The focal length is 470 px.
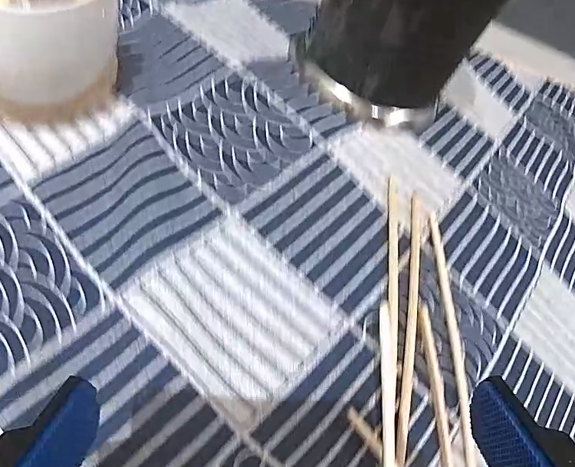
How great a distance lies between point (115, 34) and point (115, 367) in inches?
6.57

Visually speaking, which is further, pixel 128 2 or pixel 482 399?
pixel 128 2

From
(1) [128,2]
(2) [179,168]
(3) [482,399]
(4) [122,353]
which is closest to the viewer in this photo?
(3) [482,399]

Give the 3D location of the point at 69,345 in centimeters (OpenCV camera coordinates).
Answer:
(-8.6, 4.4, 16.8)

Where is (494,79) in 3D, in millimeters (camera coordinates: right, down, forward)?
(203, -153, 415)

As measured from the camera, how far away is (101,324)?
178 mm

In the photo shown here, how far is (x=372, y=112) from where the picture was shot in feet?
0.990

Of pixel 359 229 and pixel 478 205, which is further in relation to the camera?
pixel 478 205

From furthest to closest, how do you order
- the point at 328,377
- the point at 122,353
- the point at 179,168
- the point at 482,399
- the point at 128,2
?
the point at 128,2 → the point at 179,168 → the point at 328,377 → the point at 122,353 → the point at 482,399

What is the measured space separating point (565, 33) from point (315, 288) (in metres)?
0.538

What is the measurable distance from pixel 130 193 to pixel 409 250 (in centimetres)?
15.0

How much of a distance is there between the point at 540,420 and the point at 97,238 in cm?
25.1

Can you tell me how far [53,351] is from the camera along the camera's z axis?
0.165 meters

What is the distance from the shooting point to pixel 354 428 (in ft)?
0.619

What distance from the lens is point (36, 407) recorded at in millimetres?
151

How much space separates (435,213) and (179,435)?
0.196 metres

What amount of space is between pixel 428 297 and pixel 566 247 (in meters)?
0.157

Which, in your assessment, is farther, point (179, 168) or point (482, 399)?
point (179, 168)

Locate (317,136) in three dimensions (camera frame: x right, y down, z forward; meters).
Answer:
(0.017, -0.057, 0.275)

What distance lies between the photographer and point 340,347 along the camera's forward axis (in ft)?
0.685

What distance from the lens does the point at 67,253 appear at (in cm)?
18.9

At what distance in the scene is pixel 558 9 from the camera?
46.8cm

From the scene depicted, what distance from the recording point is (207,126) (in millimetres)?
253
